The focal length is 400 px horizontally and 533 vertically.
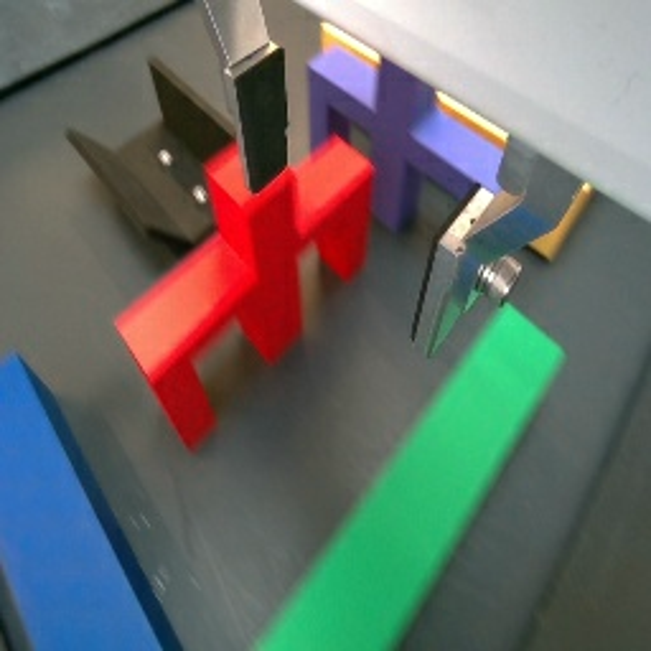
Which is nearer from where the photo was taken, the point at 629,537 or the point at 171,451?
the point at 629,537

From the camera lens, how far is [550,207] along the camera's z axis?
0.094m

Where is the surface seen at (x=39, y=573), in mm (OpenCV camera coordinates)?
(-120, 80, 169)

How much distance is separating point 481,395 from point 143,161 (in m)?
0.301

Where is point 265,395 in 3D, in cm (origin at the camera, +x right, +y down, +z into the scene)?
(-3.3, 3.3, 24.7)

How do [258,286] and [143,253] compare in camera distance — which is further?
[143,253]

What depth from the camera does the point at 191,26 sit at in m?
0.454

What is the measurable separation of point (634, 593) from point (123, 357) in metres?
0.288

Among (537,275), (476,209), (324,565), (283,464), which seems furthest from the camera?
(537,275)

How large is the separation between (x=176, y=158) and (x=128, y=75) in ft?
0.448

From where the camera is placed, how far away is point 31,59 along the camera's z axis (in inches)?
15.87

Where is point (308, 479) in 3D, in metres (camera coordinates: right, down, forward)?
(-0.005, 0.065, 0.224)

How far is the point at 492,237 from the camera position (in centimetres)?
10.9

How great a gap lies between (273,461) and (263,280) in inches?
3.11

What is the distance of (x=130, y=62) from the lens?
42.1cm

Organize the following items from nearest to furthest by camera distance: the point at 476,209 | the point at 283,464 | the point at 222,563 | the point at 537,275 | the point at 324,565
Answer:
the point at 476,209 < the point at 324,565 < the point at 222,563 < the point at 283,464 < the point at 537,275

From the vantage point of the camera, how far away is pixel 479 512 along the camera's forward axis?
215 millimetres

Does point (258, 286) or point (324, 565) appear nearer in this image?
point (324, 565)

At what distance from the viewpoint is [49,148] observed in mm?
358

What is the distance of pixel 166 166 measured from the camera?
1.102ft

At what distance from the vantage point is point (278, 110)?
0.143 metres

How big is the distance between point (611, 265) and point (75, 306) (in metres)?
0.390

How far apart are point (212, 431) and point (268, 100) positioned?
152 mm
